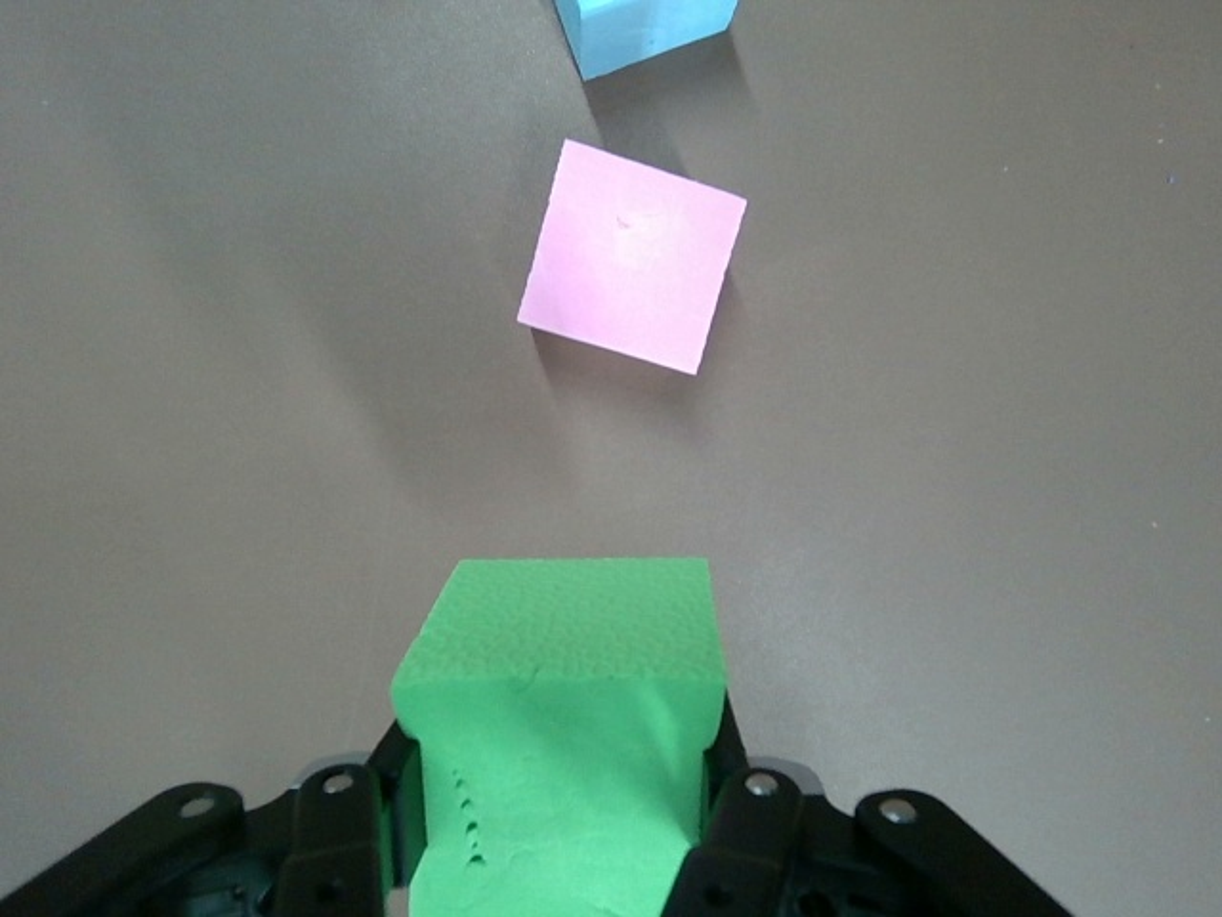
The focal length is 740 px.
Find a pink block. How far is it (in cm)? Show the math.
Pixel: (638, 237)
Endpoints: (542, 231), (722, 283)
Size in pixels = sqrt((722 - 542)^2 + (283 - 231)^2) = 187 px
Real size ≈ 6.1 cm
Distance from the camera = focal length * real size / size in pixels = 740 * 6.1 / 187 = 24.1 cm
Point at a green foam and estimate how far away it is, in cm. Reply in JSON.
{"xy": [558, 688], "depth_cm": 12.2}
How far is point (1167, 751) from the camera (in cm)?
34.3
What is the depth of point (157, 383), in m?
0.300
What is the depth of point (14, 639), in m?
0.315
